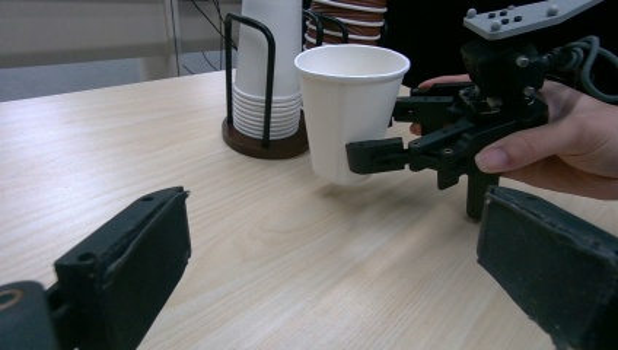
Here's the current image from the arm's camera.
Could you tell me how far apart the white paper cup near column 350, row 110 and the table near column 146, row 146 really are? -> 21.9 cm
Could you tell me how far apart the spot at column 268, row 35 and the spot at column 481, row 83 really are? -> 16.8 cm
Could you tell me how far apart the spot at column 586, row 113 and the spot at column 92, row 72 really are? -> 209.4 cm
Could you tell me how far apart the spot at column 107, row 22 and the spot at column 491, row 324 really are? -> 163.3 cm
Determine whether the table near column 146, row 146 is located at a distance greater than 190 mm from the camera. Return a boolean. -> True
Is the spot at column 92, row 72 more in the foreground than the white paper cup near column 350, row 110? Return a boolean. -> False
